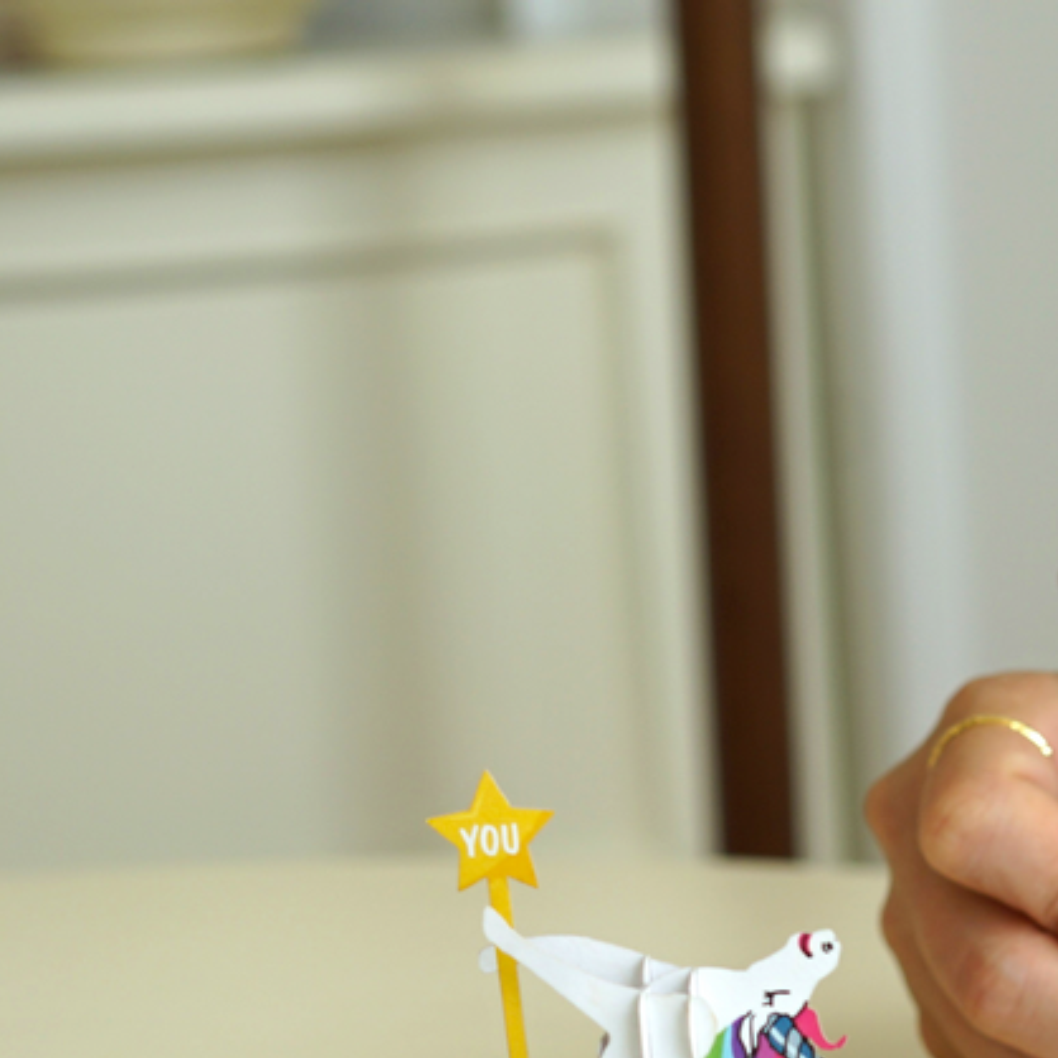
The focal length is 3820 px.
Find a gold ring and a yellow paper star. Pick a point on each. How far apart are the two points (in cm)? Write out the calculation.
Gold ring: pixel (985, 720), depth ≈ 72.2 cm
Yellow paper star: pixel (492, 836), depth ≈ 55.4 cm
Gap in the image plane ≈ 8.5 cm
Depth gap = 72.2 − 55.4 = 16.8 cm
Distance = √(gap in the image plane² + depth gap²) = √(8.5² + 16.8²) = 18.8 cm
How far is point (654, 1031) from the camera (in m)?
0.542
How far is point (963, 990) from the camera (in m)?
0.688
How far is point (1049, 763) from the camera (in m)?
0.717
